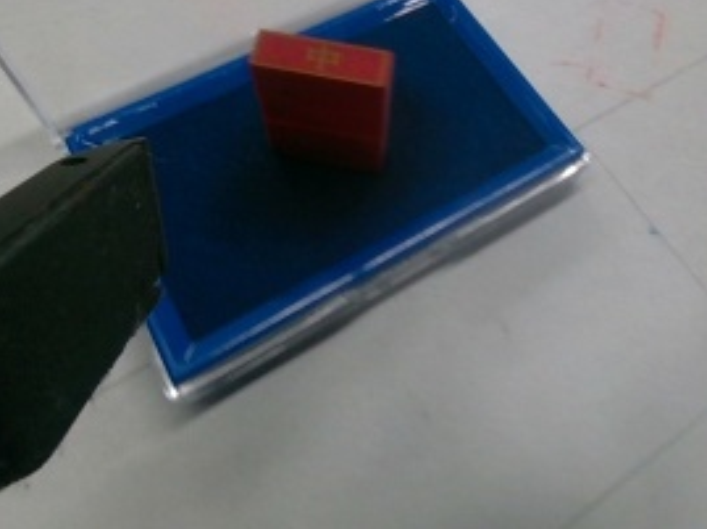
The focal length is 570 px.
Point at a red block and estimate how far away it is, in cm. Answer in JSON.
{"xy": [321, 98], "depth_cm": 14.7}
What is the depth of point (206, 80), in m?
0.17
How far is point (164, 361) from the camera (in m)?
0.14
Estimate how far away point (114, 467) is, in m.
0.14
